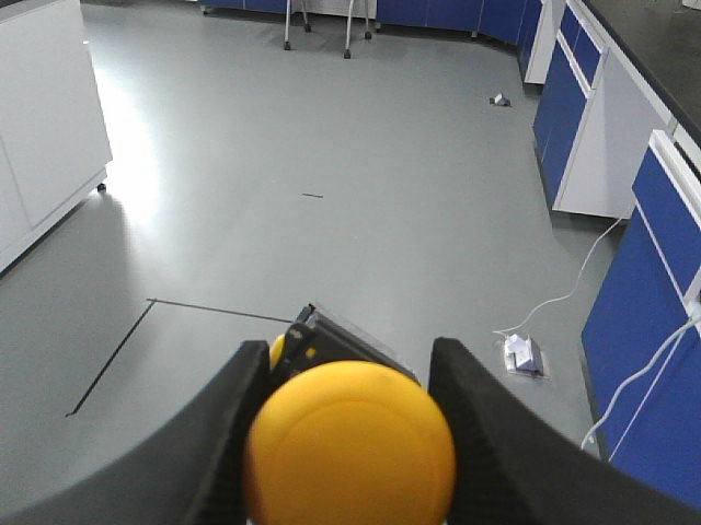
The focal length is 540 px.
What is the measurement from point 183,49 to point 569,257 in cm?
292.7

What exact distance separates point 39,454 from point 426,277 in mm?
1187

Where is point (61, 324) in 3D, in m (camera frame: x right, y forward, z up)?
(-0.833, 1.582, -0.228)

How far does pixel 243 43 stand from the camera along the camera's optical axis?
12.783 ft

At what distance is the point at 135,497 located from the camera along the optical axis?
2.53 inches

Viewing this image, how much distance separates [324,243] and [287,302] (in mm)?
340

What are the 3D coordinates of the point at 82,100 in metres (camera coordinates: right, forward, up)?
(-0.960, 1.962, 0.523)

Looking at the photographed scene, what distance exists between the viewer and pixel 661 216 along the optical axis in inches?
42.49

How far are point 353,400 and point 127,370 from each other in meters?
1.51

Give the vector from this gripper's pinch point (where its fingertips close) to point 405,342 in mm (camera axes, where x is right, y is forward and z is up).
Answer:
(161, 1461, -254)

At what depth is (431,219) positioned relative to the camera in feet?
6.99

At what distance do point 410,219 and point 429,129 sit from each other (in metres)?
0.88

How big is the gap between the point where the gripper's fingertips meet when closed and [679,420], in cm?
102.3

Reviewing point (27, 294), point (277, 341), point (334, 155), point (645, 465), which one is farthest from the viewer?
point (334, 155)

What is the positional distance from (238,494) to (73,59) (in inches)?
83.56

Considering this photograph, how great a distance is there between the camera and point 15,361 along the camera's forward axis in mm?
1461

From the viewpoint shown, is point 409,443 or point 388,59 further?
point 388,59

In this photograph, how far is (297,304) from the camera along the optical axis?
66.63 inches

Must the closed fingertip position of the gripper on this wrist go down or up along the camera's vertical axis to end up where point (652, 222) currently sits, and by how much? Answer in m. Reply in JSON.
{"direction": "up", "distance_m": 0.077}

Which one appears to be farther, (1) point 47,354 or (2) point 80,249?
(2) point 80,249

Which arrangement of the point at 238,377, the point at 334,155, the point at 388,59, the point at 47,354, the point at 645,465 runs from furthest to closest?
the point at 388,59 → the point at 334,155 → the point at 47,354 → the point at 645,465 → the point at 238,377

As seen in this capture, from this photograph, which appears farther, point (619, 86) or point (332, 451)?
point (619, 86)

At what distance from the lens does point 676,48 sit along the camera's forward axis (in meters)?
1.53

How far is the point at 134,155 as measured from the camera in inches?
96.44

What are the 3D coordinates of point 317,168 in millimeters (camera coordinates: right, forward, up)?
(-149, 2420, 343)

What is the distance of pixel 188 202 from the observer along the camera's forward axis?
7.043 feet

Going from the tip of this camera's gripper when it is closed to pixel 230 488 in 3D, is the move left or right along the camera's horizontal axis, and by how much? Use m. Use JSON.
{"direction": "left", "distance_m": 0.019}
